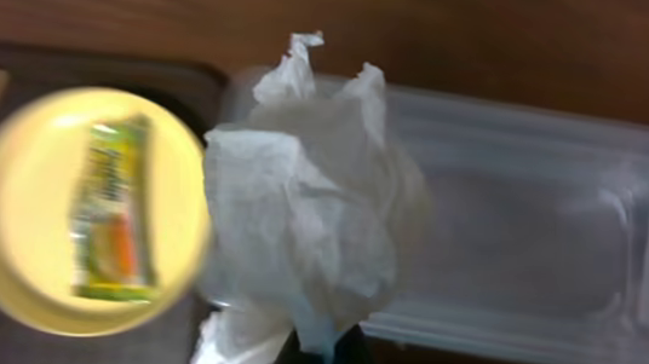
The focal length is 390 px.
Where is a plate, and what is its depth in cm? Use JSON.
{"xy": [29, 163], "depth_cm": 31.1}
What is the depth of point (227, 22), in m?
0.33
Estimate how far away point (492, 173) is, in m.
0.31
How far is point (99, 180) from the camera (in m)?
0.31
